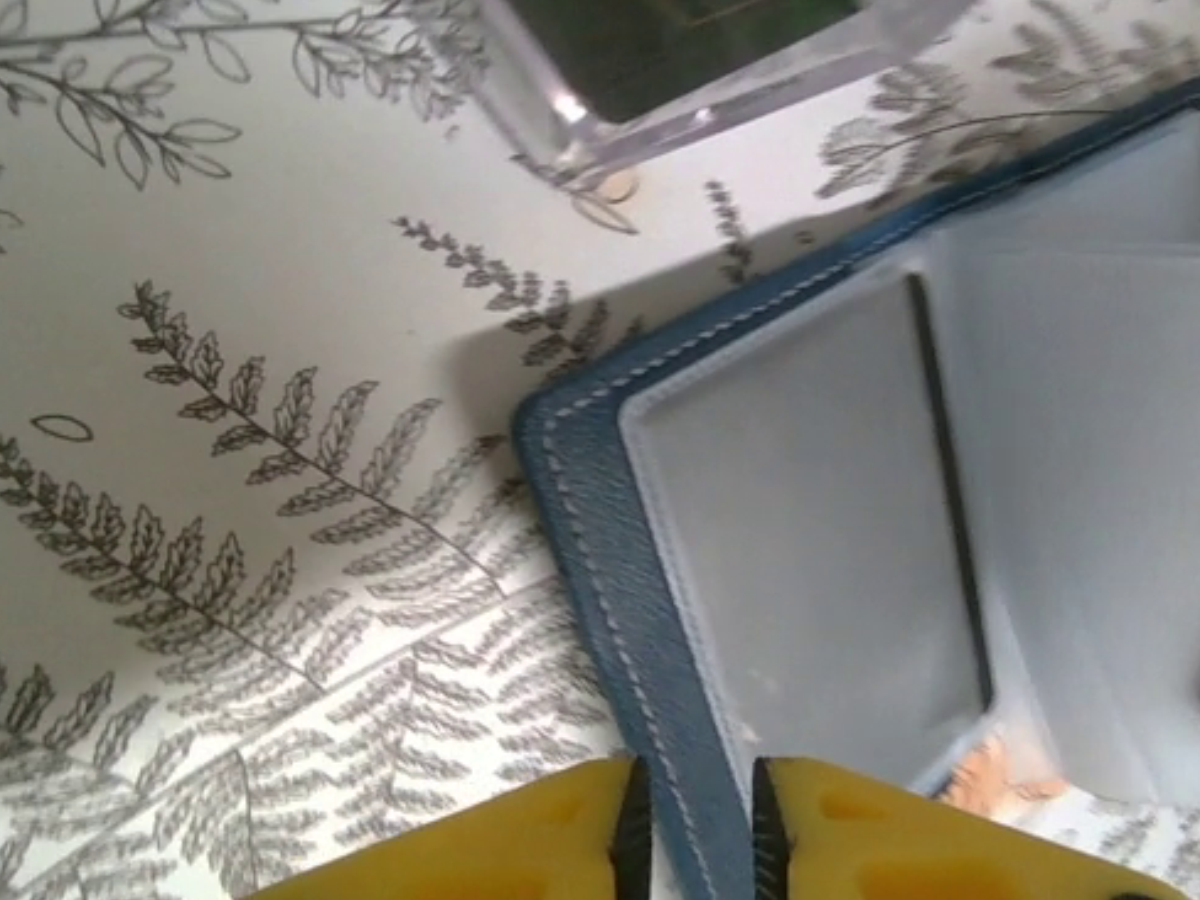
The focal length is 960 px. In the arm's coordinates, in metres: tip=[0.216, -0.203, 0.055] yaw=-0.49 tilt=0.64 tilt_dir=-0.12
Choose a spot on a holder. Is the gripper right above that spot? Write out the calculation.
Holder: pixel (805, 510)
Going straight down, the gripper lands at: (514, 643)
Error right in the picture ≈ 0.048 m
Error up in the picture ≈ 0.011 m
Picture right, in the arm's axes = (cos(yaw), sin(yaw)) = (cos(-0.49), sin(-0.49)) = (0.882, -0.471)
Picture up, in the arm's axes = (-sin(yaw), cos(yaw)) = (0.471, 0.882)
Move = error right × picture right + error up × picture up = 0.048 × (0.882, -0.471) + 0.011 × (0.471, 0.882) = (0.048, -0.013) m
Goal = tip + move = (0.216, -0.203) + (0.048, -0.013) = (0.264, -0.216) m
Distance to move = √(0.048² + (-0.013)²) = 0.050 m
Lined up (within 0.02 m)? 0.050 ≥ 0.02, so no
